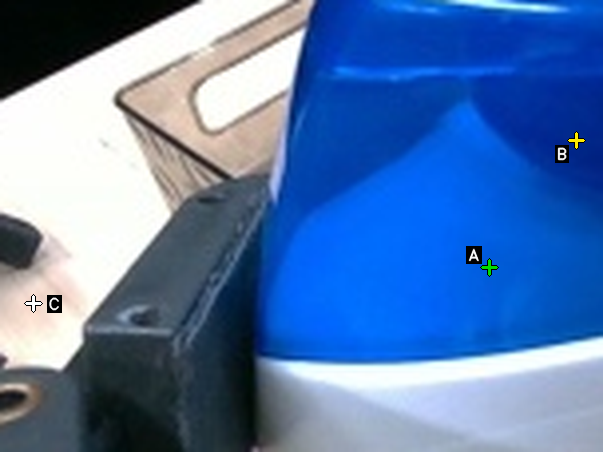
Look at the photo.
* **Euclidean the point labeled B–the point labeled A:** 1.3 cm.
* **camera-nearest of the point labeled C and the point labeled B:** The point labeled B.
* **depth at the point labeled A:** 6.5 cm.
